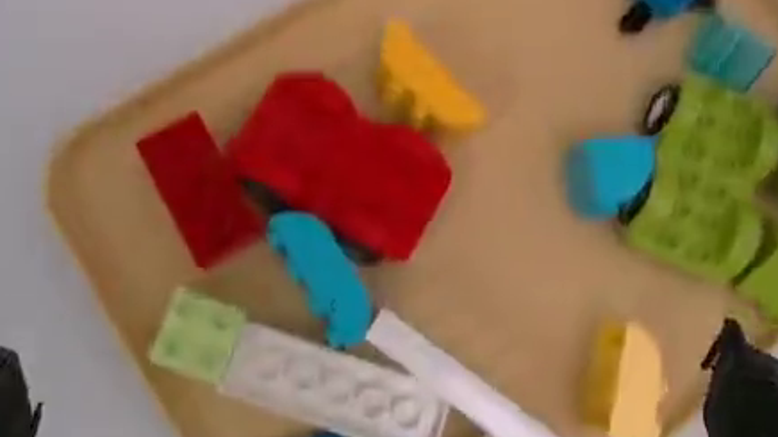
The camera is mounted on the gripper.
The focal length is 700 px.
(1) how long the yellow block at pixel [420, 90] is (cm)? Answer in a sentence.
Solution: Taking its longest dimension, the yellow block at pixel [420, 90] measures about 5.2 cm.
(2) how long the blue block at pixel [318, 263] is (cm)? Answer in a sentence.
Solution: Taking its longest dimension, the blue block at pixel [318, 263] measures about 6.1 cm.
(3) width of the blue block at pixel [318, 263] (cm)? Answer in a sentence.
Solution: The estimated width of the blue block at pixel [318, 263] is 2.1 cm.
